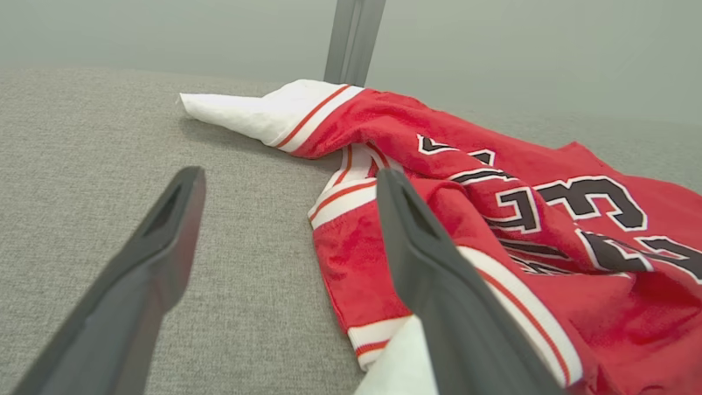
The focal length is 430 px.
> In terms of distance from the camera, does the spot at (485, 111) exceed the spot at (242, 277)?
1: Yes 2: No
1
> I want to know how far the spot at (118, 301) is from the camera.
1: 22.3 cm 2: 12.0 cm 3: 6.5 cm
3
> Of the spot at (301, 211) and the spot at (90, 20), is the latter farther from the camera?
1: Yes 2: No
1
> Who's closer to the camera, the spot at (56, 148) or the spot at (55, 229)?
1: the spot at (55, 229) 2: the spot at (56, 148)
1
> Between the spot at (242, 277) and the spot at (55, 229), how far is it?
1: 7.0 cm 2: 27.0 cm 3: 11.0 cm 4: 17.3 cm
3
> If you measured straight from the spot at (56, 148) to the spot at (301, 211) with a ruler, what would you get?
1: 10.2 cm 2: 17.9 cm
2
